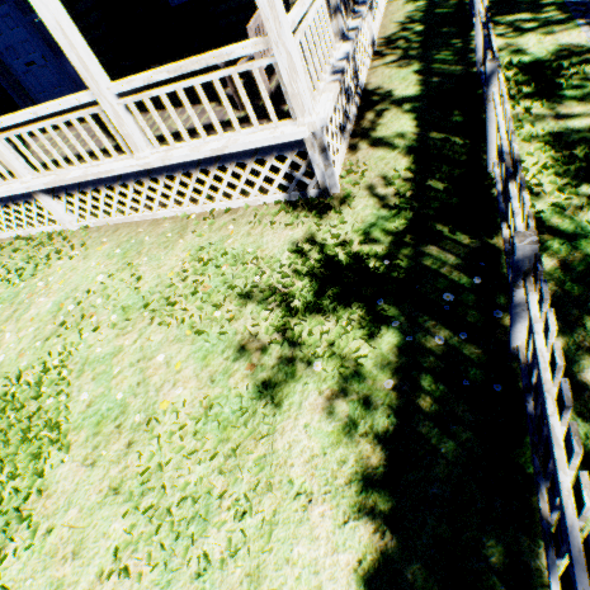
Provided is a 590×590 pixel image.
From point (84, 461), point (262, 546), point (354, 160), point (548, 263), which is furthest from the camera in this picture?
point (354, 160)

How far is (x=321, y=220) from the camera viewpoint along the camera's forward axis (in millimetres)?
5228

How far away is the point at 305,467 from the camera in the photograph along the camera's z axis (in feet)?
10.8

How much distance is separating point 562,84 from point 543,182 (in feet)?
6.83

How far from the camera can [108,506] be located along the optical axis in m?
3.64

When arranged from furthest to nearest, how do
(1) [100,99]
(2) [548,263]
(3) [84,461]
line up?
(1) [100,99]
(3) [84,461]
(2) [548,263]

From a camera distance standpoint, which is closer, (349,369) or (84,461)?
(349,369)

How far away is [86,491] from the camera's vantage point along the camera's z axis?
3811 mm

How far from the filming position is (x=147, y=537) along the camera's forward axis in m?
3.32

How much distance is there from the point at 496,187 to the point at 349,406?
2.70 meters

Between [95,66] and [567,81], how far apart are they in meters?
6.18

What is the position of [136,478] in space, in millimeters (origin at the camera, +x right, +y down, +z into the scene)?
(-1410, 1627, 3723)

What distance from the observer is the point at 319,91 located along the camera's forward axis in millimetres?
5099

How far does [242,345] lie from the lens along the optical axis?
430 centimetres

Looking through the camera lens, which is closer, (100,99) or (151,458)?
(151,458)

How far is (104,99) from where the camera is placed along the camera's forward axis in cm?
507

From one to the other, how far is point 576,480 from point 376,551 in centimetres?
161

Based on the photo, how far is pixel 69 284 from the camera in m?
6.26

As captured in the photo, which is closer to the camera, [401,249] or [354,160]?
[401,249]

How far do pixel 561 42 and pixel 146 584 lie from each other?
8575 millimetres

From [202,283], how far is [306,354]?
192 cm

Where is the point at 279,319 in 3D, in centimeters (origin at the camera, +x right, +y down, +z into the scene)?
(-16, 24, 422)

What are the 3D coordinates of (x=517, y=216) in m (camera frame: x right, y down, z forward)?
(1.52, -0.54, 2.74)
